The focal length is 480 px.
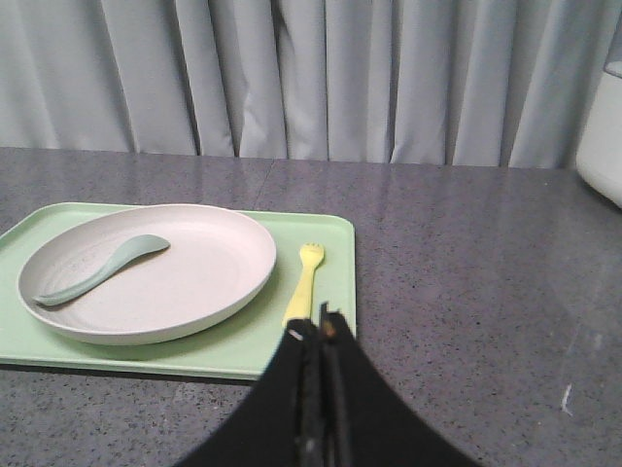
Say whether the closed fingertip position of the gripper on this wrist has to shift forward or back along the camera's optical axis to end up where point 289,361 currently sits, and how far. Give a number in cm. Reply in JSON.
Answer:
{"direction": "back", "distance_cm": 2.6}

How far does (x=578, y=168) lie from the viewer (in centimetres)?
67.1

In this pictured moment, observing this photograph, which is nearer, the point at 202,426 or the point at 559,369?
the point at 202,426

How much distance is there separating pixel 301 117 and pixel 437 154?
22.6 centimetres

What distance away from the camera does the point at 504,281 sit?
47.1 cm

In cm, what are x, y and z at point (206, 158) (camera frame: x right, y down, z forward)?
(-16.4, -10.4, 77.7)

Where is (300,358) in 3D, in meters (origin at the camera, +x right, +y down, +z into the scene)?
(-0.001, 0.026, 0.091)

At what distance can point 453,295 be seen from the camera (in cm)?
44.9

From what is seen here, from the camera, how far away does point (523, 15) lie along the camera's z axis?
2.203ft

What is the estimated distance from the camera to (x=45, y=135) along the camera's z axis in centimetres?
81.5

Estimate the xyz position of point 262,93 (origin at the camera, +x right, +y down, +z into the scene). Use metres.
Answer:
(-0.070, -0.199, 0.746)

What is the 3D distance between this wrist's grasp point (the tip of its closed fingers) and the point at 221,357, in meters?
0.269

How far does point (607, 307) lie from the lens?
0.437 metres

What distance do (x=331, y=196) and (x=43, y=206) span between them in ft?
1.196

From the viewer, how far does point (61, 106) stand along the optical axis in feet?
2.581

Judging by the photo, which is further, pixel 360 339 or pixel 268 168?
pixel 268 168

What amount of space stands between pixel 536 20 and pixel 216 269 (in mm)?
555

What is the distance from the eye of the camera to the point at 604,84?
612 mm

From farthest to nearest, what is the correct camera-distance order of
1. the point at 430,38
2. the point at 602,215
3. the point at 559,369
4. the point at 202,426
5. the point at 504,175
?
the point at 504,175 → the point at 430,38 → the point at 602,215 → the point at 559,369 → the point at 202,426

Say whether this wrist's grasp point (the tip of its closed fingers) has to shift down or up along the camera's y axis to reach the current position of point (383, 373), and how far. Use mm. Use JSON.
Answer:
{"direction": "down", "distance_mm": 80}

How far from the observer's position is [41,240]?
0.519 meters

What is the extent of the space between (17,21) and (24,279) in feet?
1.717

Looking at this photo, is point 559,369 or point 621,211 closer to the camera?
point 559,369

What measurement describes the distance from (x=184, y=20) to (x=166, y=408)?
0.569 m

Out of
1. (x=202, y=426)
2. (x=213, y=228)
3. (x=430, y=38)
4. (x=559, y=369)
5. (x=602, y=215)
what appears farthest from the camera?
(x=430, y=38)

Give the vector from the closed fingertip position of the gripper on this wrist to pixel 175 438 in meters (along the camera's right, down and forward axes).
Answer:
(-0.086, 0.104, 0.188)

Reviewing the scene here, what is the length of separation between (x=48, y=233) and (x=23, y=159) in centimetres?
29.1
